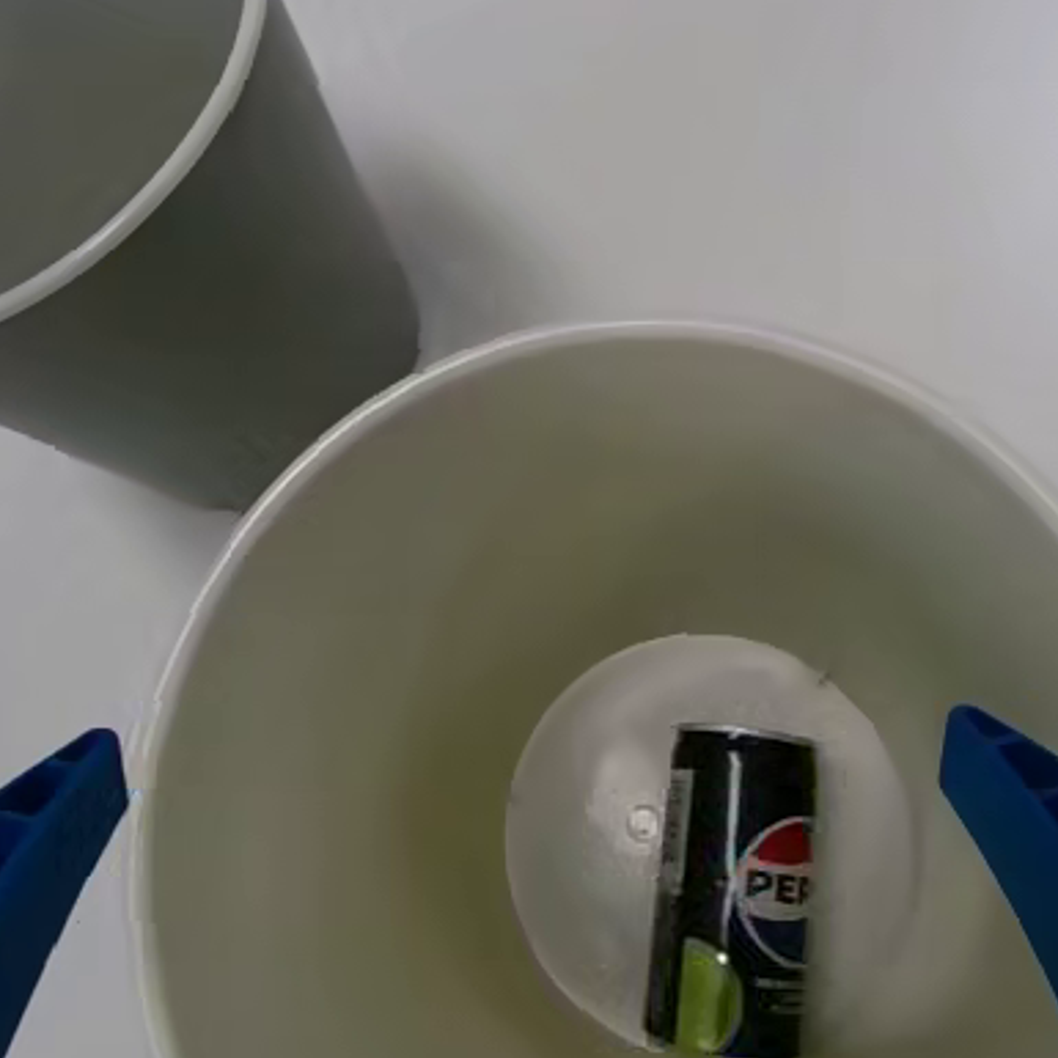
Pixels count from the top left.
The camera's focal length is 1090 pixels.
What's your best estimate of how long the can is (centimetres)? About 10.5 cm
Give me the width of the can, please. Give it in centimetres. About 5.1 cm
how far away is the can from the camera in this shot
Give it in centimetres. About 36.8 cm
